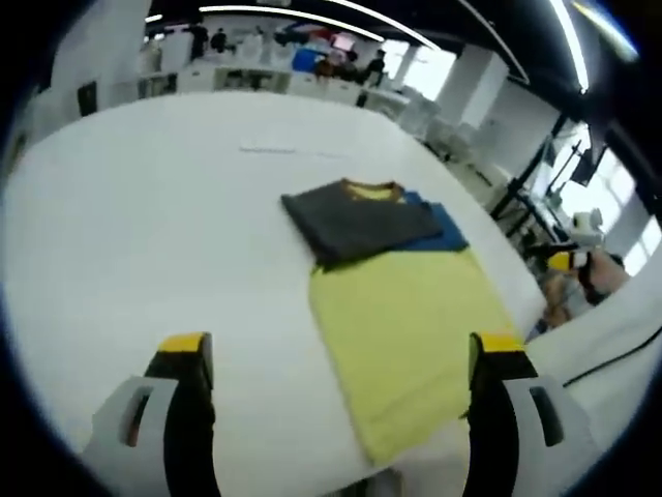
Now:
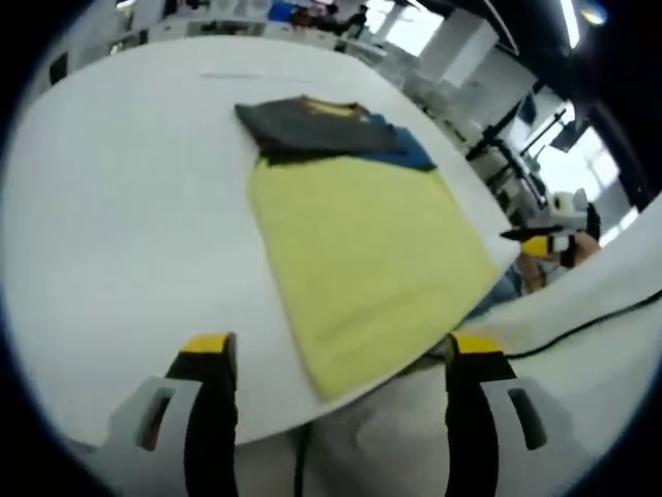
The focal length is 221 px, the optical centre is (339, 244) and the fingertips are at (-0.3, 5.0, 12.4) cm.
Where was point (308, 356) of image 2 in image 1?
[364, 434]
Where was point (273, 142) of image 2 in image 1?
[327, 251]
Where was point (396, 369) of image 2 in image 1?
[435, 432]
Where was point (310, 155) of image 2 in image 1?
[359, 257]
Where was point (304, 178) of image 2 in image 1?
[355, 283]
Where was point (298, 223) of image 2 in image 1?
[354, 330]
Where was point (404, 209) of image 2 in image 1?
[441, 300]
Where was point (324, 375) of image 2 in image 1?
[376, 448]
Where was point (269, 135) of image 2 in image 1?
[322, 240]
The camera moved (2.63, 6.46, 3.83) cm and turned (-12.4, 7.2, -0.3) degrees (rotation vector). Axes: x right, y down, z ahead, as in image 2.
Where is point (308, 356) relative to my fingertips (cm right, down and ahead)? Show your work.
Match in image 1: (364, 434)
Lens distortion: too large to triangulate
Depth by eye ~ 15.3 cm
Right of the camera ~ -2.4 cm
Down from the camera ~ 8.7 cm
From the fingertips = (right, down, depth) - fingertips = (-2.4, 8.7, 15.3) - (-0.3, 5.0, 12.4) = (-2.1, 3.7, 2.9) cm
Between the fingers? no
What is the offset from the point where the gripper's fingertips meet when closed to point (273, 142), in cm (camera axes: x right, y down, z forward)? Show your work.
Match in image 1: (327, 251)
Lens distortion: too large to triangulate
Depth by eye ~ 22.5 cm
Right of the camera ~ -7.5 cm
Down from the camera ~ -11.6 cm
From the fingertips = (right, down, depth) - fingertips = (-7.5, -11.6, 22.5) - (-0.3, 5.0, 12.4) = (-7.2, -16.6, 10.1) cm
Between the fingers? no
